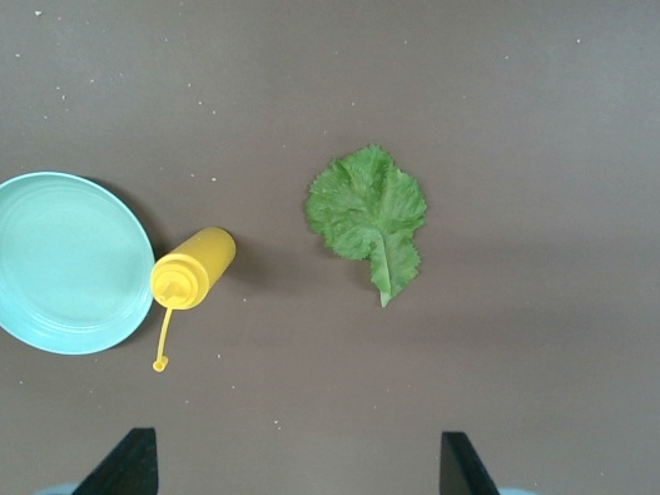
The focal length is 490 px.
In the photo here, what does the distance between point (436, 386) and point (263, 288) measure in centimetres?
23.5

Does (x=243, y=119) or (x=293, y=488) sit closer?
(x=243, y=119)

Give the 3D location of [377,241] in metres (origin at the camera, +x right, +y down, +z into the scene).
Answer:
(0.050, -0.006, 0.514)

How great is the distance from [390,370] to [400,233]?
0.165 metres

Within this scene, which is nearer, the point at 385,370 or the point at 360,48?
the point at 360,48

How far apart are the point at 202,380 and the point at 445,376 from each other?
28.6 centimetres

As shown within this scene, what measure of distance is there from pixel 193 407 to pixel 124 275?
17.9 cm

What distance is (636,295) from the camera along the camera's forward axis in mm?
544

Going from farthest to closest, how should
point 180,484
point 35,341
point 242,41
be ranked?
point 180,484 > point 35,341 > point 242,41

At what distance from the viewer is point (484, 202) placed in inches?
20.50

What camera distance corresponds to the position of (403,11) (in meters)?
0.480

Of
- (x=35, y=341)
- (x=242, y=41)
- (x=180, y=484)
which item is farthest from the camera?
(x=180, y=484)

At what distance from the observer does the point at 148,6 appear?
477mm

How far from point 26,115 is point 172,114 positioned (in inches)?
5.84

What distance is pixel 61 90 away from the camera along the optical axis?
1.619ft

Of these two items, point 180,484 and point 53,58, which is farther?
point 180,484

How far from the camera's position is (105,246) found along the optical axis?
1.711ft

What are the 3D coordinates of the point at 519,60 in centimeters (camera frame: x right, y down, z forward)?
(19.0, -18.7, 49.0)

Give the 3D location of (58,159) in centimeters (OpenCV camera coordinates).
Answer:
(-28.3, -9.1, 50.8)

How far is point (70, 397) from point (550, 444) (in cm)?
58.6

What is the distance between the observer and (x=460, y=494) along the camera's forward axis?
121mm

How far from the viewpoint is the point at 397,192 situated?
504mm

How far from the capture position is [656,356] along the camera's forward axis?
561mm
